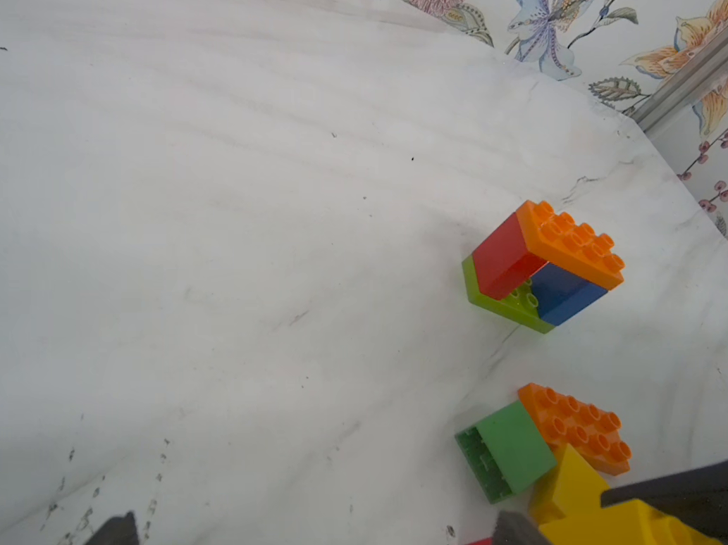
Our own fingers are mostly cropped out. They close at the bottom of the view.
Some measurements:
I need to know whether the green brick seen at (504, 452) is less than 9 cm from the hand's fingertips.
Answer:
Nope.
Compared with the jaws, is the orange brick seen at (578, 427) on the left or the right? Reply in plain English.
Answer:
That's right.
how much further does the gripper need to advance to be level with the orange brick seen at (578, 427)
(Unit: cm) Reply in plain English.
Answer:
It's 12.2 cm.
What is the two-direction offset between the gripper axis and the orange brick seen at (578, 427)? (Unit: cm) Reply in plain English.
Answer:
Shift 13.4 cm to the right and 8.7 cm down.
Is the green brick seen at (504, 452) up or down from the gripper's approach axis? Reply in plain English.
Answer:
To aim directly at the green brick seen at (504, 452), the end effector must shift, in its own frame, down.
